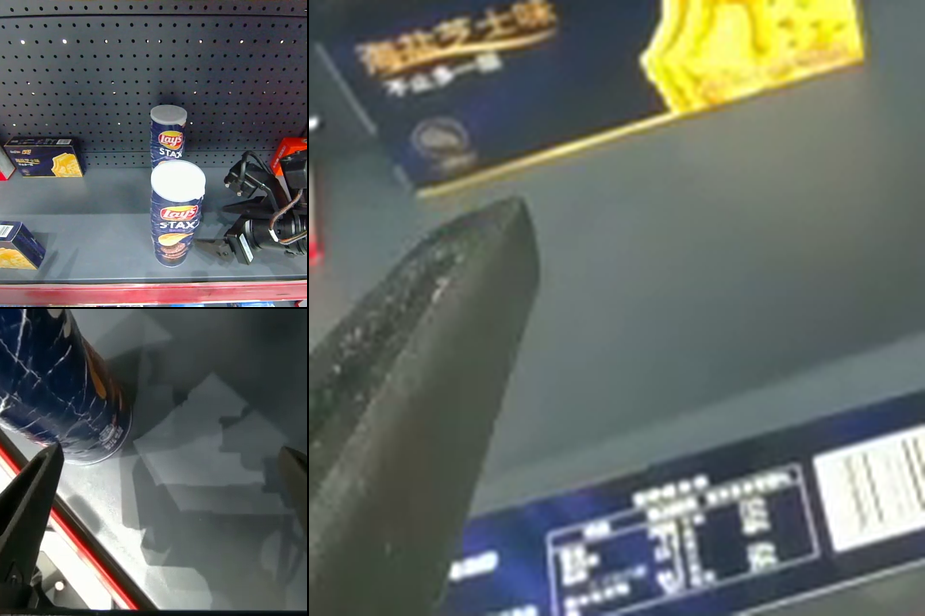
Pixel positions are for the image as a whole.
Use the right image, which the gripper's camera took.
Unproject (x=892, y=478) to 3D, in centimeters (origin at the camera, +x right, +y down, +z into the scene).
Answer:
(4.8, 3.0, 21.5)

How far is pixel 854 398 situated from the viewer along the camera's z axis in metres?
0.350

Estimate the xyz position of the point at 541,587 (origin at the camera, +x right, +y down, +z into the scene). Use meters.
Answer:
(-0.011, 0.048, 0.223)

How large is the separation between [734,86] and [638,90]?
0.032 m

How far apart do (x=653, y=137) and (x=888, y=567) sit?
253mm

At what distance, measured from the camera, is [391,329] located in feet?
0.344

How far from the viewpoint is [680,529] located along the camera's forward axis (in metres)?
0.221

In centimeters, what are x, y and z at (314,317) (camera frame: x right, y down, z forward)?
(-9.0, 0.3, 42.8)

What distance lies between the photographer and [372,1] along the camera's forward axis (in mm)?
384

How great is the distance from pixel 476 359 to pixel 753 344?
266 mm

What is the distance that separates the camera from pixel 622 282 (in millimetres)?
401

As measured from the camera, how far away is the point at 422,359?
0.335 ft

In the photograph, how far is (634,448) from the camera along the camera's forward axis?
14.27 inches

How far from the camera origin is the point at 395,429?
9.7 centimetres

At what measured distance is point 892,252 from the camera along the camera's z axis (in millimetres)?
379
